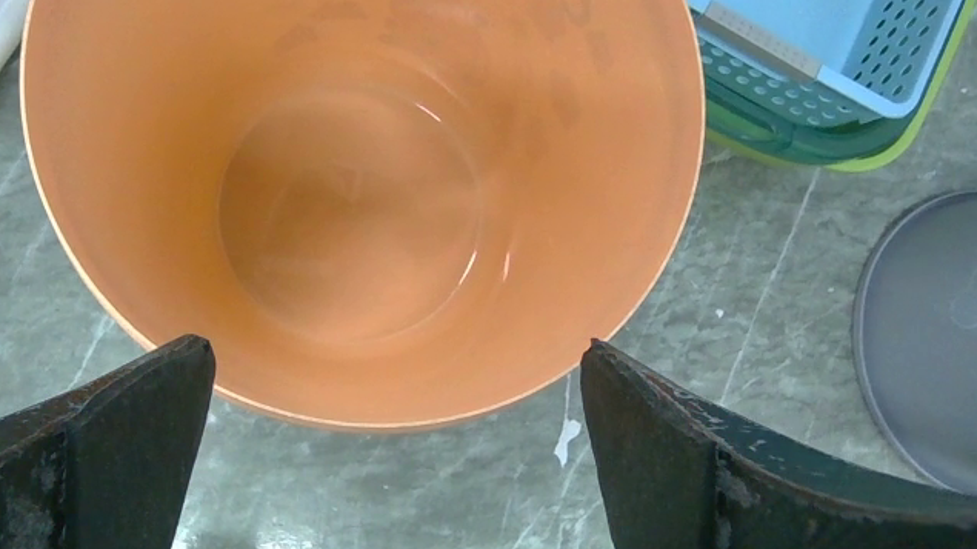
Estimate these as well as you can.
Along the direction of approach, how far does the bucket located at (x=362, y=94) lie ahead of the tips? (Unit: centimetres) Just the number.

31.5

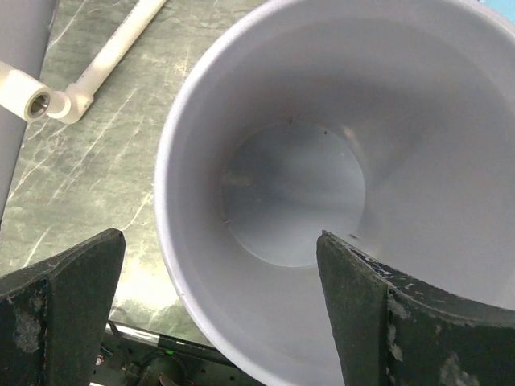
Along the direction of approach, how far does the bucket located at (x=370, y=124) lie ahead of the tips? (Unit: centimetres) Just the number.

22.7

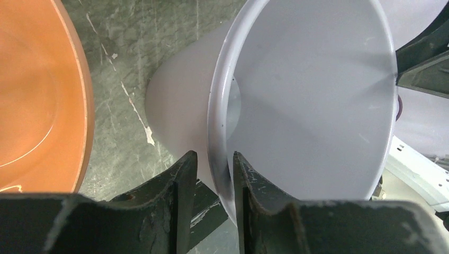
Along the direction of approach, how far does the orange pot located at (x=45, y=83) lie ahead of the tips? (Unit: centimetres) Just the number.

15.2

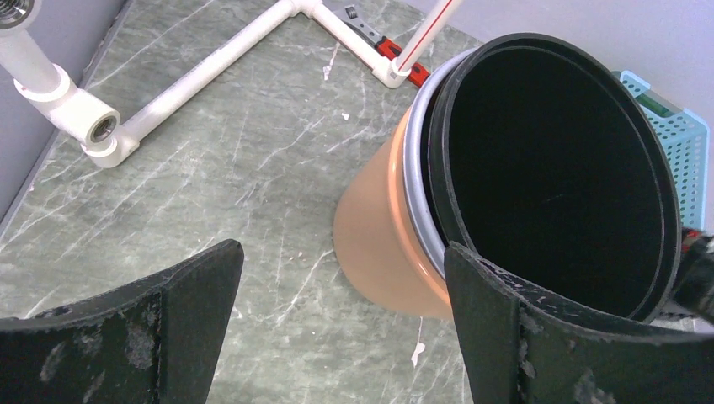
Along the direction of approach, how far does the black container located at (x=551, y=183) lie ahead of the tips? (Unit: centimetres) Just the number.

19.0

